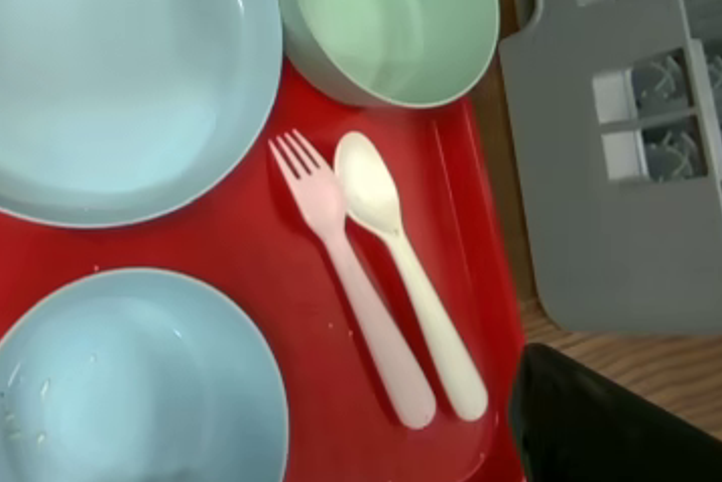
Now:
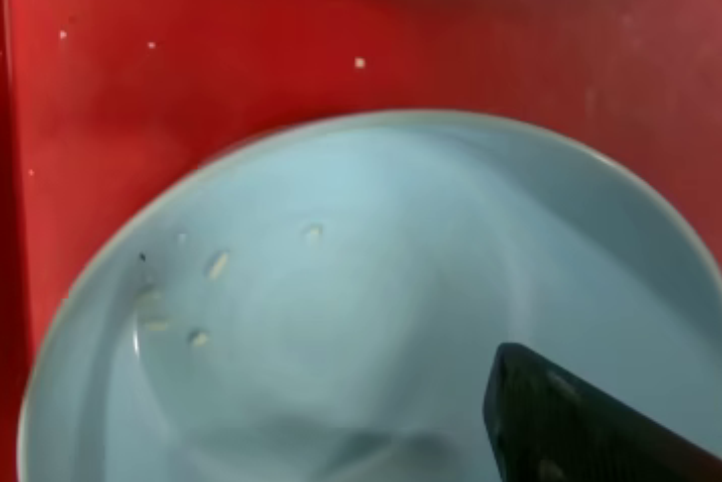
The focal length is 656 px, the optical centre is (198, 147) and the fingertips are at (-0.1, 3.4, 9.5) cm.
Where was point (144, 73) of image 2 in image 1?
out of view
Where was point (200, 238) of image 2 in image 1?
[31, 375]
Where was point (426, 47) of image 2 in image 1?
[122, 255]
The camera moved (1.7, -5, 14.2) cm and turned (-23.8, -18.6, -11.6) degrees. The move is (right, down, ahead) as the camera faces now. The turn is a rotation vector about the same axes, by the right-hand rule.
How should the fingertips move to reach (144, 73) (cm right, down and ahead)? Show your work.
Match in image 1: out of view, so can't triangulate
Depth ≈ 13.7 cm
Right of the camera = (x - centre x) · depth / focal length = (144 - 198) · 13.7 / 656 = -1.1 cm
Down from the camera = (y - centre y) · depth / focal length = (73 - 147) · 13.7 / 656 = -1.5 cm
From the fingertips = (right, down, depth) - fingertips = (-1.1, -1.5, 13.7) - (-0.1, 3.4, 9.5) = (-1.0, -4.9, 4.2) cm
Between the fingers? no
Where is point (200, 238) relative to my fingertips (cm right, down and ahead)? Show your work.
Match in image 1: (31, 375)
Lens distortion: small
Without the rotation = (31, 375) rotated by (23.8, 18.6, 11.6) degrees = (239, 77)
Parallax in y = 77 - 238 = -161 px
Pixels from centre = 77 - 147 = -70 px
Depth = (focal length · move down - pixels from centre · move ahead) / parallax = (656 · (-5) - (-70) · 14.2) / (-161) = (-3280 - (-994)) / (-161) = -2286 / (-161) = 14.2 cm
Right of the camera = (x - centre x) · depth / focal length = (200 - 198) · 14.2 / 656 = 0.0 cm
Down from the camera = (y - centre y) · depth / focal length = (238 - 147) · 14.2 / 656 = 2.0 cm
From the fingertips = (right, down, depth) - fingertips = (0.0, 2.0, 14.2) - (-0.1, 3.4, 9.5) = (0.1, -1.4, 4.7) cm
Between the fingers? no
